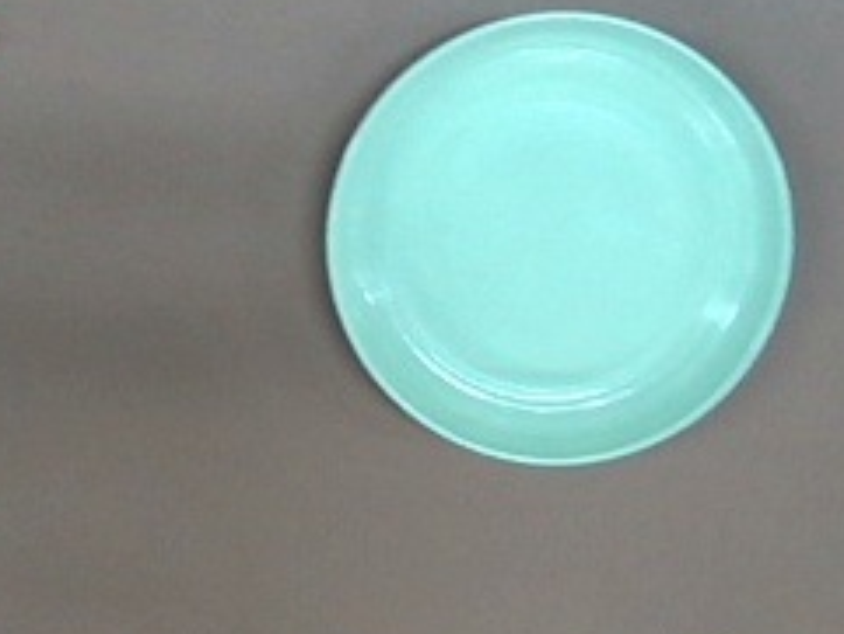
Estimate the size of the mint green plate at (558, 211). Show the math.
Real size ≈ 19.8 cm
Opposite edges: (327, 239), (789, 239)
Apparent size = 789 - 327 = 462 px
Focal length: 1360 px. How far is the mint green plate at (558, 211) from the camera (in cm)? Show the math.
Depth = focal length × real size / apparent size = 1360 × 19.8 / 462 = 58.3 cm
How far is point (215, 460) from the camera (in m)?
0.625
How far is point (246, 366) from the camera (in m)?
0.617
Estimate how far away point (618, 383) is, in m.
0.607
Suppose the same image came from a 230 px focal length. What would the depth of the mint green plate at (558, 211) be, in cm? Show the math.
Depth = focal length × real size / apparent size = 230 × 19.8 / 462 = 9.9 cm
